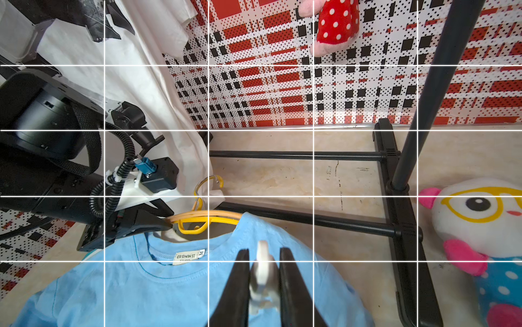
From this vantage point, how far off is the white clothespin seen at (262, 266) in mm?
79
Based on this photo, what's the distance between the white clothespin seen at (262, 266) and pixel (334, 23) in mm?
377
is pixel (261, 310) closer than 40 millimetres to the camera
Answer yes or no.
no
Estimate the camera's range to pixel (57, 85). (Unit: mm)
177
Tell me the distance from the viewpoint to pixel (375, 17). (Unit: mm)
379
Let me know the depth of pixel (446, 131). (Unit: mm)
427
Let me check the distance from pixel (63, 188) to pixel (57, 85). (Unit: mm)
98
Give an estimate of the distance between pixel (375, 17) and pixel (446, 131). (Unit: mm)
293
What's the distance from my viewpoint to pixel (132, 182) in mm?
206
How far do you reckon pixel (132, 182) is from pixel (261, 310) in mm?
207
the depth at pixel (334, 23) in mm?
317
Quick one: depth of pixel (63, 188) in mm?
195
